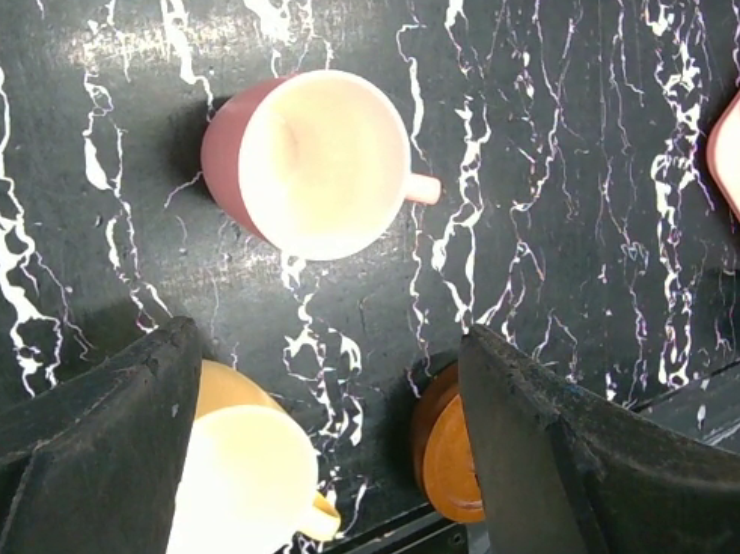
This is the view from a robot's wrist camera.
(1) fingertips to the yellow cup near [247, 500] under 30 centimetres? Reply YES or NO.
Solution: YES
(2) Tell me if the pink cup near [306, 143] is further right than the fingers. Reply YES or NO.
Solution: NO
(3) How much reach is still needed along the approach axis to get level with the pink cup near [306, 143]? Measure in cm.
Solution: 16.9 centimetres
